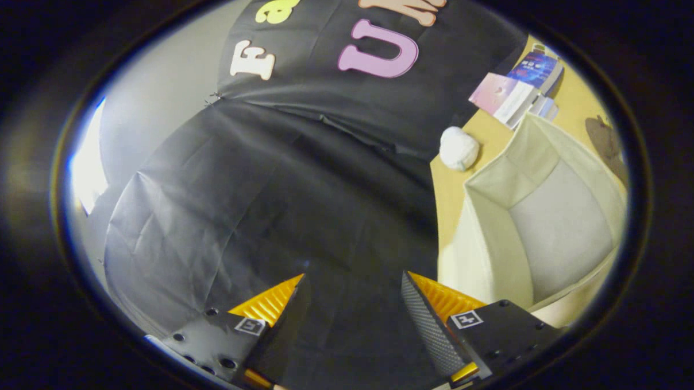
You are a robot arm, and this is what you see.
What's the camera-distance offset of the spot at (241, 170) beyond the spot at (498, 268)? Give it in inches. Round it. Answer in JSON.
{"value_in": 19}
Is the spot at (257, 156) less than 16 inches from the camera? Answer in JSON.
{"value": false}
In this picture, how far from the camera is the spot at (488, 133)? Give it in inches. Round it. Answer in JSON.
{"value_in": 18}
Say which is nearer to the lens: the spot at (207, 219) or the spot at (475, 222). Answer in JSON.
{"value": "spot at (475, 222)"}
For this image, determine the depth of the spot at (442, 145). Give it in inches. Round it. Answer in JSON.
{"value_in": 23}
